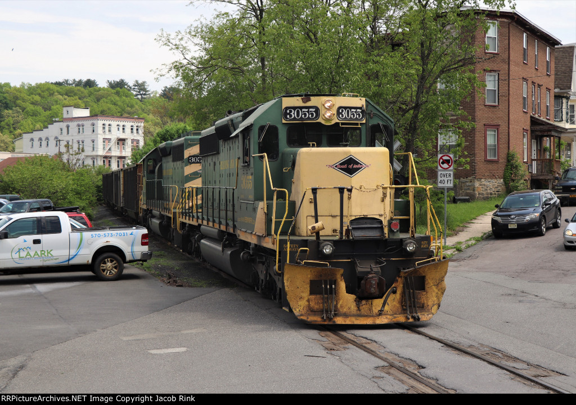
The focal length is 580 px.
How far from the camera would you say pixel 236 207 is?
12.6m

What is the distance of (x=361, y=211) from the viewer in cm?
998

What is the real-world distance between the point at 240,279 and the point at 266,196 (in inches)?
124

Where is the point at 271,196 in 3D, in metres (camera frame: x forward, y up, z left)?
(10.84, 0.12, 0.31)

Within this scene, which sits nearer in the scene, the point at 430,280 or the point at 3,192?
the point at 430,280

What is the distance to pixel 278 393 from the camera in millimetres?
6105

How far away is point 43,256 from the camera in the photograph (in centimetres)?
1502

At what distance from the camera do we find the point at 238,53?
30.3m

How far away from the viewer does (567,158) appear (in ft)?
180

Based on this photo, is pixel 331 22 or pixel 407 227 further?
pixel 331 22

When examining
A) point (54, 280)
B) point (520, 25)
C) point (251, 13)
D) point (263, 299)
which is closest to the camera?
point (263, 299)

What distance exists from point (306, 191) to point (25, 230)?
900cm

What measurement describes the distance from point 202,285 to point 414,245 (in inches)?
262

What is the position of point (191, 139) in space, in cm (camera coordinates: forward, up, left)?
(2092, 226, 346)

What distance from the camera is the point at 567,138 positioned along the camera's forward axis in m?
55.0

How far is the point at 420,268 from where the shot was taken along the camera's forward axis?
967 centimetres

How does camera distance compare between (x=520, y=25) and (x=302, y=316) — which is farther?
(x=520, y=25)

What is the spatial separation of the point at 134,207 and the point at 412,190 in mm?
23280

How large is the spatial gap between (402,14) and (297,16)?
4115 mm

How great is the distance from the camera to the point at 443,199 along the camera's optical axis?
90.1 ft

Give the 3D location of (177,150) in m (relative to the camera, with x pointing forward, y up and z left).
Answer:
(21.92, 1.97, 4.16)

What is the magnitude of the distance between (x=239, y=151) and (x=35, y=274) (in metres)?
8.73

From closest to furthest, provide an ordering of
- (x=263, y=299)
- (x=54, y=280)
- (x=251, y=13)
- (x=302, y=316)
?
(x=302, y=316), (x=263, y=299), (x=54, y=280), (x=251, y=13)
